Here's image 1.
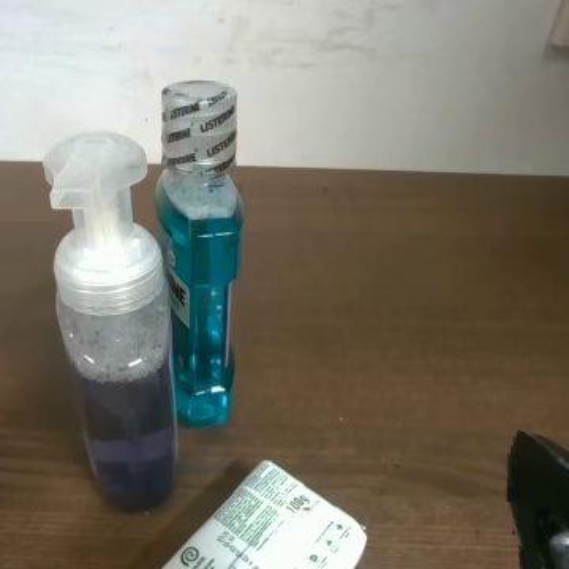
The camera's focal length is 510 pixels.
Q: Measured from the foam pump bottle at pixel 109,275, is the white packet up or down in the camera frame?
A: down
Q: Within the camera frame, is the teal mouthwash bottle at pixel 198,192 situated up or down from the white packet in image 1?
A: up
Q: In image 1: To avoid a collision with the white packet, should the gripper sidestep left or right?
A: left
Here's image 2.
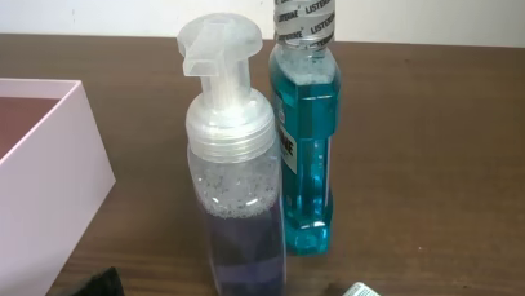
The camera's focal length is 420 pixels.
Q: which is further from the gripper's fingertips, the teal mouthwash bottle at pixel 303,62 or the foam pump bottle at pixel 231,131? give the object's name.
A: the teal mouthwash bottle
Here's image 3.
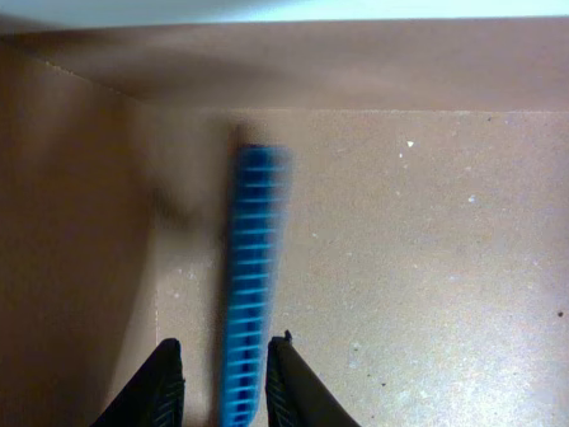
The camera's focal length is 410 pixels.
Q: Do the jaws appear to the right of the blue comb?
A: no
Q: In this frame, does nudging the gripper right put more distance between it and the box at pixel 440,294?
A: no
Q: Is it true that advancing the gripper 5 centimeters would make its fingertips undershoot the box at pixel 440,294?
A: no
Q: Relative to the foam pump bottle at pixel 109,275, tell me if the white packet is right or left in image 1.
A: right
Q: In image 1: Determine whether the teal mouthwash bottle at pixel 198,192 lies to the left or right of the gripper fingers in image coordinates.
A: left
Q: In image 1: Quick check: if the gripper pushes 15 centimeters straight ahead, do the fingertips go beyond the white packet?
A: yes
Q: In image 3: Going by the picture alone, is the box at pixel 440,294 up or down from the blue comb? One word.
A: down
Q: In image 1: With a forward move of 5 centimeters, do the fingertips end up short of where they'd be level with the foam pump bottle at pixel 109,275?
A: yes
